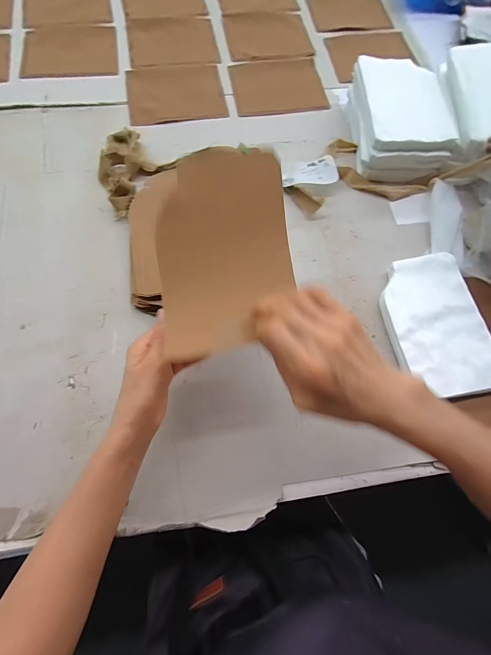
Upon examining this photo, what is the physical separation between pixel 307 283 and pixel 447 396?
237 millimetres

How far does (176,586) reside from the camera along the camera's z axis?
405mm

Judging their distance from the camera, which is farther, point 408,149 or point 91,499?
point 408,149

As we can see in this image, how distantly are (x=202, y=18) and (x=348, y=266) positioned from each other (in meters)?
0.70

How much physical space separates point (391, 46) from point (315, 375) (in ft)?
2.85

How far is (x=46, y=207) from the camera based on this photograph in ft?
1.58

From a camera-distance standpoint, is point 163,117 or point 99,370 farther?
point 163,117

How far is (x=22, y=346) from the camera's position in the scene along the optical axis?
0.40 meters

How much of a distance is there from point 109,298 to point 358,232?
1.317 feet

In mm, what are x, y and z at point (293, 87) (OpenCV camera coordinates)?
(95, -475, 595)

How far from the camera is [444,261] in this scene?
1.498ft

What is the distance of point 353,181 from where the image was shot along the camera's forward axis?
52.3cm

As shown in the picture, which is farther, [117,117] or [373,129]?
[117,117]

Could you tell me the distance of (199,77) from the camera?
62.2cm

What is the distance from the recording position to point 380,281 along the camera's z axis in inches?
18.08

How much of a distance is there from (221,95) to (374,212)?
39.1cm

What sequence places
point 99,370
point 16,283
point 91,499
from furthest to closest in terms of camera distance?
point 16,283 → point 99,370 → point 91,499

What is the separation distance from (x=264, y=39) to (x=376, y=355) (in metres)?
0.81

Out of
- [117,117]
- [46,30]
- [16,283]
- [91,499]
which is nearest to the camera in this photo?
[91,499]

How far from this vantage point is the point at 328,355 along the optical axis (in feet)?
0.70

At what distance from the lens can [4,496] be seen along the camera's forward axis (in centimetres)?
33.0

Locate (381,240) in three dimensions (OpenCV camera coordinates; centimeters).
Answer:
(22.0, -14.0, 48.7)

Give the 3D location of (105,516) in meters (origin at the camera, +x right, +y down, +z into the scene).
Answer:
(-0.124, 0.167, 0.267)
